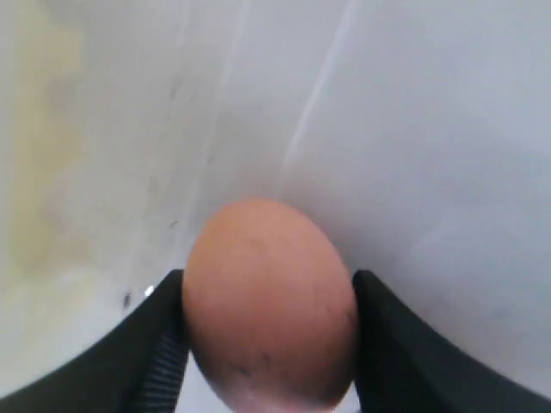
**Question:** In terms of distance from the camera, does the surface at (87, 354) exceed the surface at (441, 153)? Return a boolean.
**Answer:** false

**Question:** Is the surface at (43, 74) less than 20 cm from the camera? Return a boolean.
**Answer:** true

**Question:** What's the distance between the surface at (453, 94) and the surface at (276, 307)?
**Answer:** 6.4 cm

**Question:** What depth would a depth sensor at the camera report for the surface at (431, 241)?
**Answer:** 12.2 cm

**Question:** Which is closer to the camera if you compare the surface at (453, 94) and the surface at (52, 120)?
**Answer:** the surface at (453, 94)

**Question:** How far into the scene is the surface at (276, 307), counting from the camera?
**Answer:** 9.3 cm

